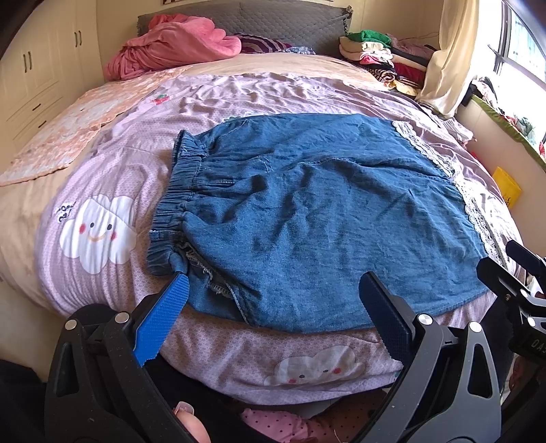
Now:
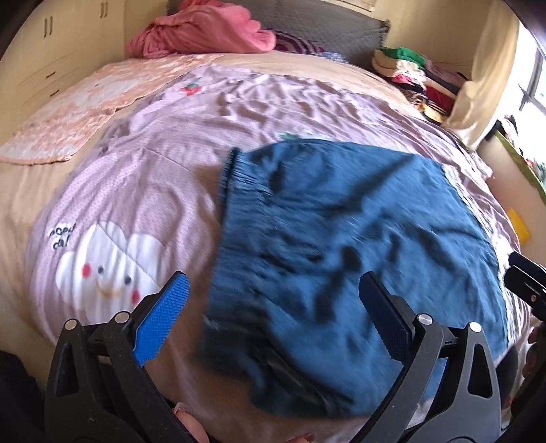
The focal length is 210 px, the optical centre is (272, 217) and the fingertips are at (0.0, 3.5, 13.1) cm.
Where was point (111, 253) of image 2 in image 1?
[99, 213]
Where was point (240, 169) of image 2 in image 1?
[185, 143]
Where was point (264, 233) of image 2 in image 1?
[194, 176]
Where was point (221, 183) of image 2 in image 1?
[173, 155]
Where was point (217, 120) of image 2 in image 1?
[176, 117]
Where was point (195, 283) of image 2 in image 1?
[150, 217]
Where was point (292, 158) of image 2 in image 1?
[228, 131]
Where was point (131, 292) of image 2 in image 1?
[111, 233]
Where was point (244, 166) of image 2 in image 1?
[188, 141]
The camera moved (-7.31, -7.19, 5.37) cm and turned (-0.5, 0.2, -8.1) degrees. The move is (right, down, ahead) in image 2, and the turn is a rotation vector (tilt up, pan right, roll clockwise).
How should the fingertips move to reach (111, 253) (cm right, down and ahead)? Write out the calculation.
Same point in image 1: (99, 213)
Lens distortion: too large to triangulate
Estimated depth: about 14.9 cm
Right of the camera: about -14.8 cm
Down from the camera: about 3.4 cm
From the fingertips = (right, down, depth) - fingertips = (-14.8, 3.4, 14.9) - (0.0, 3.5, 13.1) = (-14.8, -0.1, 1.8) cm
Is that point where the fingertips would close? no
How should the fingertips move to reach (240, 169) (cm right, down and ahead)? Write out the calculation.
Same point in image 1: (185, 143)
Lens distortion: too large to triangulate
Estimated depth: about 20.3 cm
Right of the camera: about -3.1 cm
Down from the camera: about -4.8 cm
From the fingertips = (right, down, depth) - fingertips = (-3.1, -4.8, 20.3) - (0.0, 3.5, 13.1) = (-3.1, -8.3, 7.2) cm
Is that point where the fingertips would close? no
